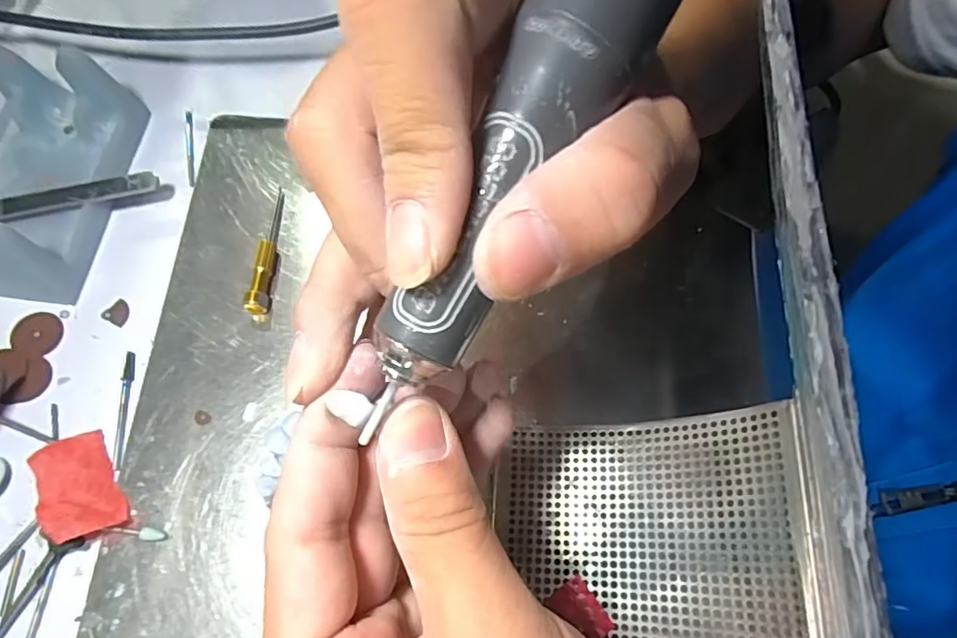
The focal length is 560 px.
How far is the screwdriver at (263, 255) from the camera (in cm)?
25.1
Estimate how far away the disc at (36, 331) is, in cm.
23.9
